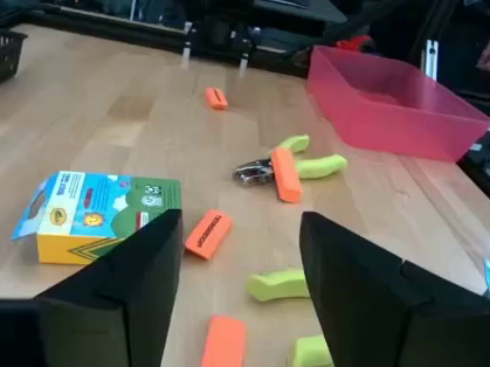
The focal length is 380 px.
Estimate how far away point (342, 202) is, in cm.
39.0
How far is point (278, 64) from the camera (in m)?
0.72
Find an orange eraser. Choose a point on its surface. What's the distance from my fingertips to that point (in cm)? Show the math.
Where the fingertips would meet: pixel (239, 227), depth: about 11.0 cm
Orange eraser: pixel (209, 232), depth: about 30.0 cm
Ahead = object depth - fingertip depth = 30.0 - 11.0 = 19.0 cm
Right of the fingertips: about -0.6 cm
Down from the fingertips: about 3.7 cm
Straight-line distance = sqrt(ahead^2 + right^2 + down^2) = sqrt(19.0^2 + (-0.6)^2 + 3.7^2) = 19.4 cm
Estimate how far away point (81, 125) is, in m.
0.42
